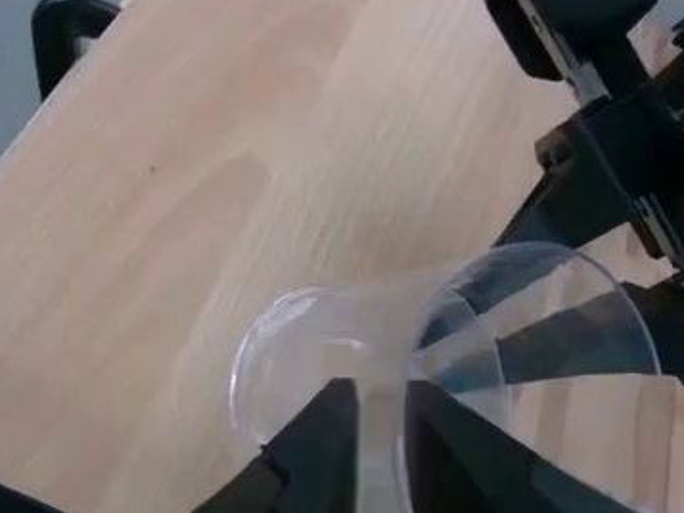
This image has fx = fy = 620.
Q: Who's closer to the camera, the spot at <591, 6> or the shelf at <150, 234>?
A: The spot at <591, 6>
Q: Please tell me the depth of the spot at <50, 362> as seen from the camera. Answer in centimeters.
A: 18.3 centimeters
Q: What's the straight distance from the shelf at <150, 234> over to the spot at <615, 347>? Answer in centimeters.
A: 14.9 centimeters
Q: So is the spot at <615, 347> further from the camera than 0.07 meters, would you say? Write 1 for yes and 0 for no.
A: 1
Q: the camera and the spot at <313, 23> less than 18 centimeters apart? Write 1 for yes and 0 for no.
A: 0
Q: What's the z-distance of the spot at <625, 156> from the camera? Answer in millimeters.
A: 167 millimeters
